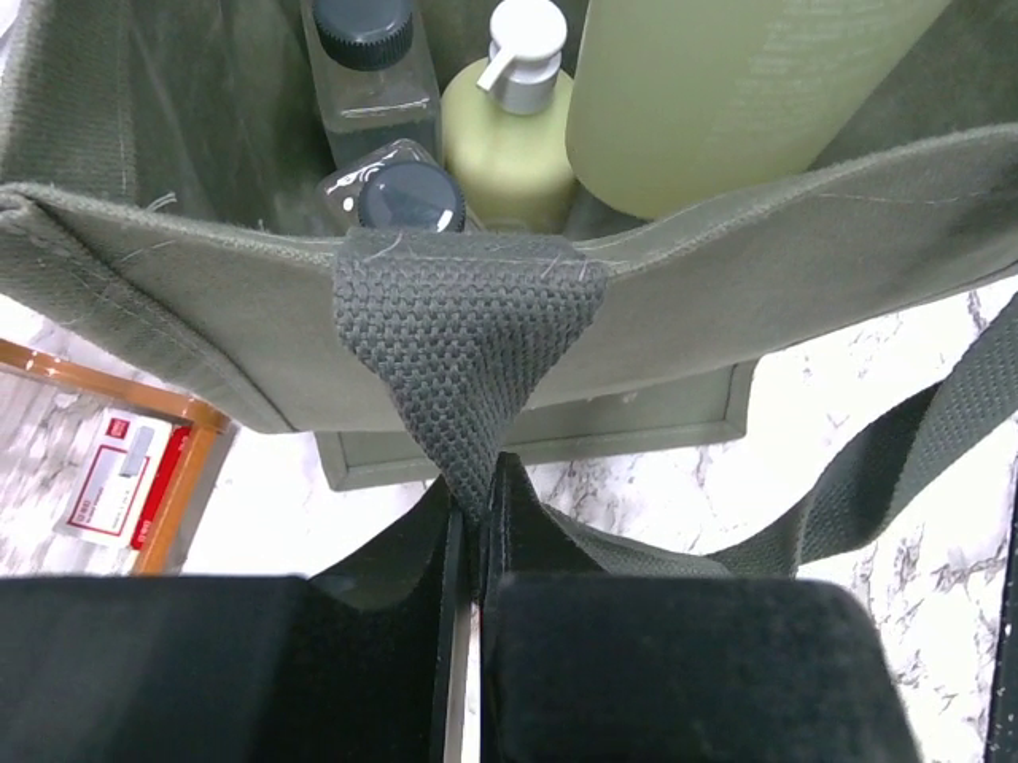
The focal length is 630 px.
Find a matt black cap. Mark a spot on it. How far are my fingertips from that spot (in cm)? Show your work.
Where the fingertips would meet: pixel (484, 467), depth ≈ 14.9 cm
Matt black cap: pixel (366, 35), depth ≈ 22.3 cm
Ahead = object depth - fingertip depth = 22.3 - 14.9 = 7.4 cm
Right of the fingertips ≈ -4.6 cm
Down from the fingertips ≈ -14.6 cm
Straight-line distance = √(ahead² + right² + down²) = √(7.4² + (-4.6)² + (-14.6)²) = 17.0 cm
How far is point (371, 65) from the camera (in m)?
0.232
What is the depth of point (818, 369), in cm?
40.0
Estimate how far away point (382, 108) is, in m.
0.234
